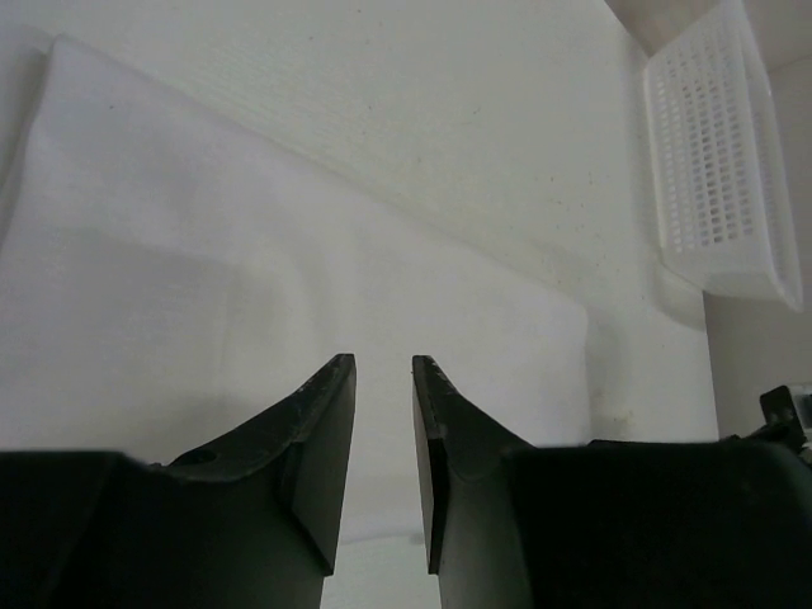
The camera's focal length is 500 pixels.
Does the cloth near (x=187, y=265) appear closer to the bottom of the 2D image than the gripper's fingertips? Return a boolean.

false

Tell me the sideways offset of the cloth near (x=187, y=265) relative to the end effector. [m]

0.074m to the left

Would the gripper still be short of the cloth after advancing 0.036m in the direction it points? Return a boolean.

true

